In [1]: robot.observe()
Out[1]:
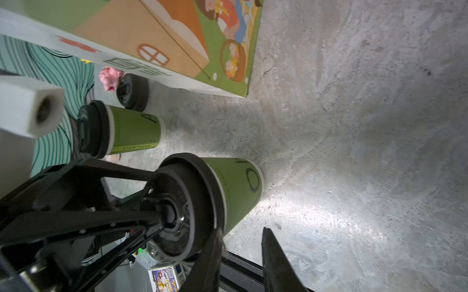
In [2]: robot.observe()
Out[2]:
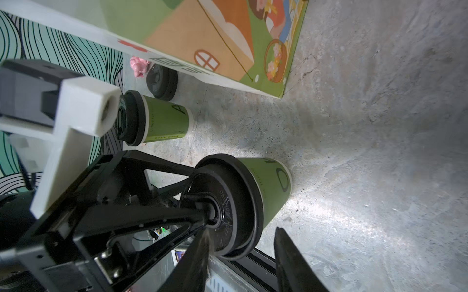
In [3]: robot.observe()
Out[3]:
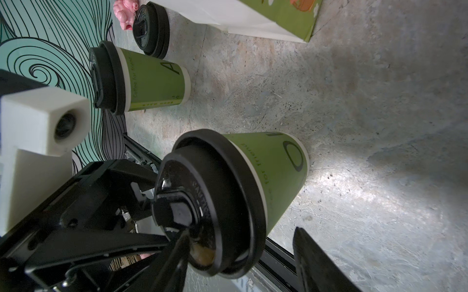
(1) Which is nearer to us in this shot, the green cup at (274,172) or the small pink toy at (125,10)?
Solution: The green cup
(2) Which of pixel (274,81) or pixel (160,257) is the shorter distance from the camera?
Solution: Pixel (160,257)
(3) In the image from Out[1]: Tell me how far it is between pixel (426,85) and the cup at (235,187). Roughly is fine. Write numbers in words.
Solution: Eighteen centimetres
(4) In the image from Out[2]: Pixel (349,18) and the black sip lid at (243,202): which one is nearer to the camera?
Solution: The black sip lid at (243,202)
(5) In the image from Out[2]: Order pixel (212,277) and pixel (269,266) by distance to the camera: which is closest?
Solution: Pixel (269,266)
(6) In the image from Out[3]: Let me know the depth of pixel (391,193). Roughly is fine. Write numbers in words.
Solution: Thirteen centimetres
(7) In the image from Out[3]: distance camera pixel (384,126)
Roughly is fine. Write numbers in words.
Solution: Twelve centimetres
